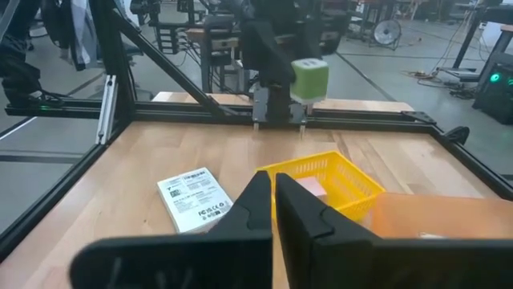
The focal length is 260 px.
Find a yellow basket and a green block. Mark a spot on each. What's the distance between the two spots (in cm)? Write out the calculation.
Yellow basket: at (351, 189), depth ≈ 40.1 cm
Green block: at (309, 88), depth ≈ 26.3 cm
Gap across the image ≈ 15.7 cm
Depth gap = 40.1 - 26.3 = 13.8 cm
Distance = √(gap across the image² + depth gap²) = √(15.7² + 13.8²) = 20.9 cm
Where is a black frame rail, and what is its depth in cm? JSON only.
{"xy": [205, 112], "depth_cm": 62.1}
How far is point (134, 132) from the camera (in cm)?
56.8
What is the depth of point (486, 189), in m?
0.450
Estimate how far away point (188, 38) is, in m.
1.817
